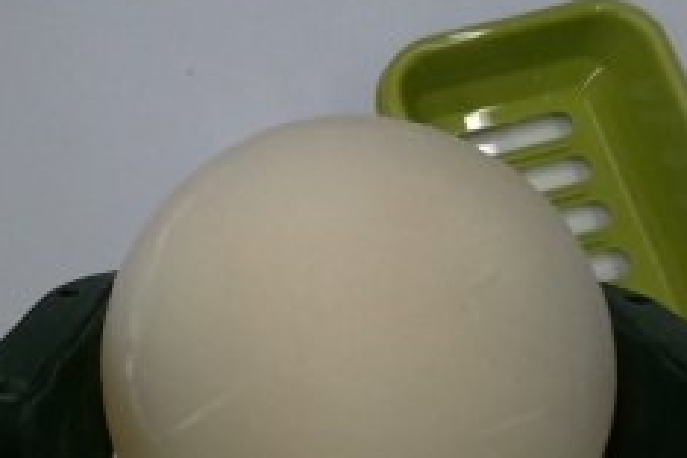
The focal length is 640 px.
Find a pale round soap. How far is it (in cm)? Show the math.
Location: (359, 374)
Edge pixels: (104, 366), (612, 366)
Size in pixels = 612 − 104 = 508 px
Real size ≈ 6.4 cm
Distance from the camera = focal length × real size ÷ size in pixels = 640 × 6.4 ÷ 508 = 8.1 cm
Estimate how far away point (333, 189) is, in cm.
7.8
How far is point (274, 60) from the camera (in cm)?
24.8
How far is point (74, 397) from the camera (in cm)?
7.6
